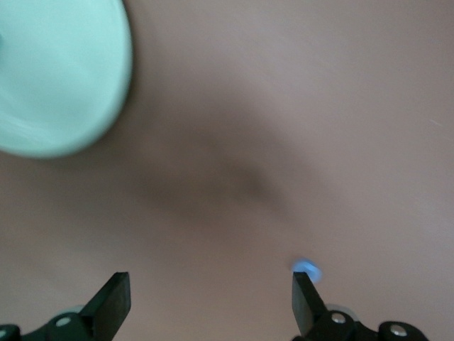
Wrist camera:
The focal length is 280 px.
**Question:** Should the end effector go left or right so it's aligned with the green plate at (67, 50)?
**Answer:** left

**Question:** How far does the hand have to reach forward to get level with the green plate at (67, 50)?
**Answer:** about 9.3 cm

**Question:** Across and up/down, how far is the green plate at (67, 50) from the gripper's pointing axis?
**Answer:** left: 13.4 cm; up: 16.5 cm

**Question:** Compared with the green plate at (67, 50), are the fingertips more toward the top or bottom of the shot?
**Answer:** bottom

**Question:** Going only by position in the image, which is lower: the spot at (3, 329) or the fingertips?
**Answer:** the spot at (3, 329)

